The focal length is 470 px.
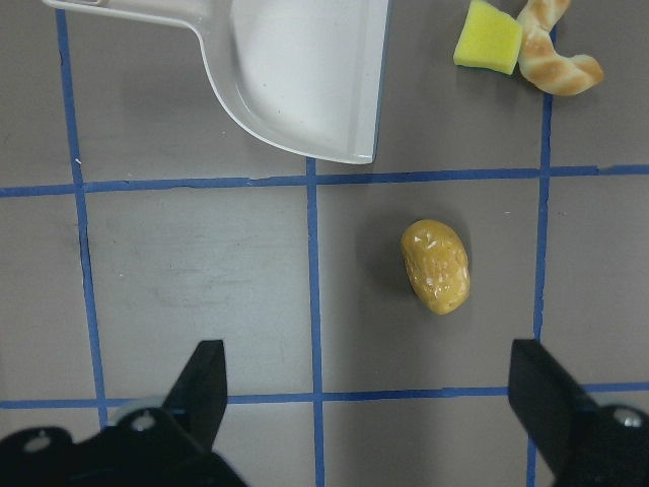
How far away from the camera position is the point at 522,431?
19.92 inches

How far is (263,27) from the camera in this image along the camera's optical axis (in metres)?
0.47

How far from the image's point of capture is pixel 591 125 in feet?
1.59

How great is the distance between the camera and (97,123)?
484mm

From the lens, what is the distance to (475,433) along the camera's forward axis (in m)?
0.51

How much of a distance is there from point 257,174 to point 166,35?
0.17 m

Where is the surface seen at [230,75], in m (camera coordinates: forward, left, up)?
(0.475, 0.100, 0.169)

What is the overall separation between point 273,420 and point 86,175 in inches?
12.86

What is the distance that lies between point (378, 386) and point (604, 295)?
0.26 m

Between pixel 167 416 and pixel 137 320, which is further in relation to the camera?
pixel 137 320

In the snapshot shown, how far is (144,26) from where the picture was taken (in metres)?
0.48

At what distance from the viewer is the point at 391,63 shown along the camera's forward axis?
479mm

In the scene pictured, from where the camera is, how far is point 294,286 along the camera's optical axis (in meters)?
0.50

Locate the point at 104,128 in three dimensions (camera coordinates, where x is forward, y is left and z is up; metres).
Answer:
(0.485, 0.232, 0.118)

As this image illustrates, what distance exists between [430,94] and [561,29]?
0.15 m

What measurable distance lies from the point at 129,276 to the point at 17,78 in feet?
0.76

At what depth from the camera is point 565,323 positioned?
49.8 centimetres

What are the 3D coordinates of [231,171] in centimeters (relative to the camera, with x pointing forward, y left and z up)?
(48.8, 10.1, 7.3)

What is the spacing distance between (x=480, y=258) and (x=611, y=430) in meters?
0.41

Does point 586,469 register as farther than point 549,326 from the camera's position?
No

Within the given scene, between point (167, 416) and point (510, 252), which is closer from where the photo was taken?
point (167, 416)
